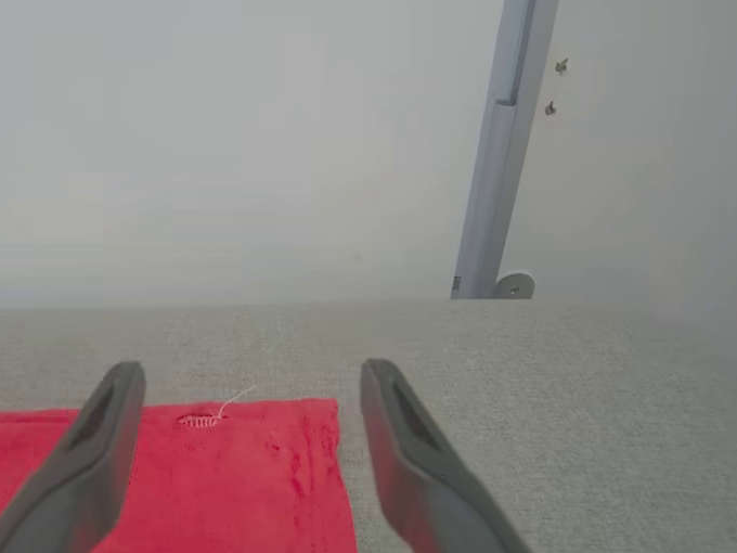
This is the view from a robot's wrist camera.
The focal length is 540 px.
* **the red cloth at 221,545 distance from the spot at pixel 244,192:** 374 millimetres
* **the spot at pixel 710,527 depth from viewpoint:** 263 millimetres
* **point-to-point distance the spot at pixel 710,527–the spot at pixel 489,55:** 393 millimetres
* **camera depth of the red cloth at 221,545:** 213 millimetres
